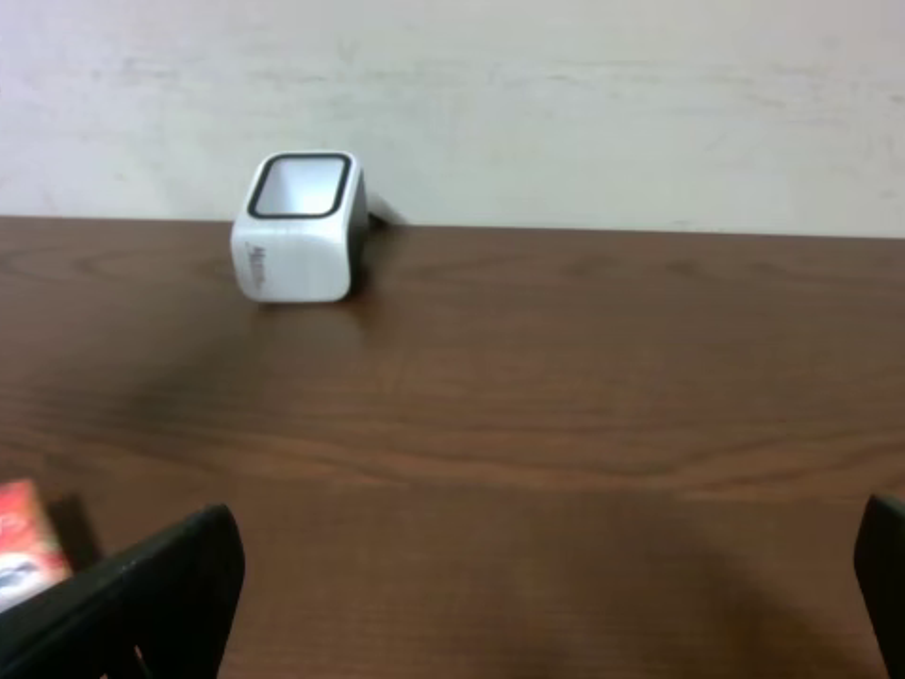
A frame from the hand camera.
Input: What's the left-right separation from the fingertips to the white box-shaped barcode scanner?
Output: 17.8 cm left.
